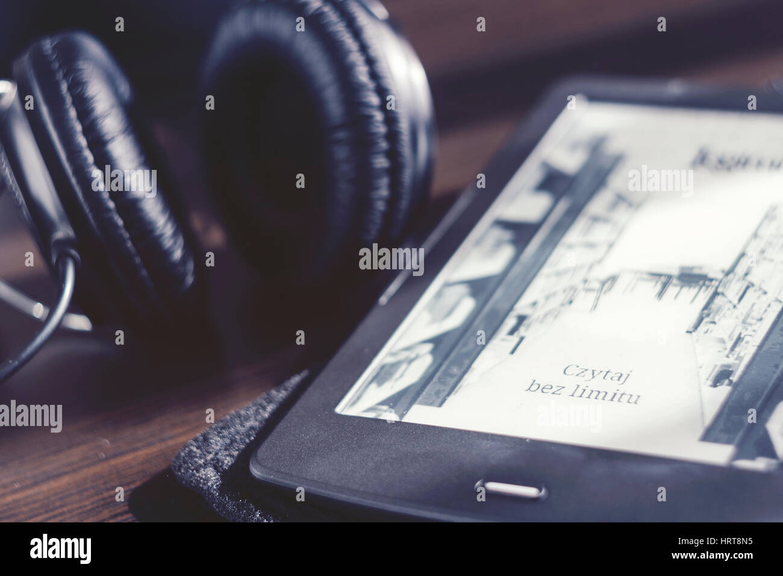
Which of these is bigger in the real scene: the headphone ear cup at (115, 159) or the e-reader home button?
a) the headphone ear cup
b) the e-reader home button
a)
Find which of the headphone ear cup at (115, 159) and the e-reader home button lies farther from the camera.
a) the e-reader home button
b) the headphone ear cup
b)
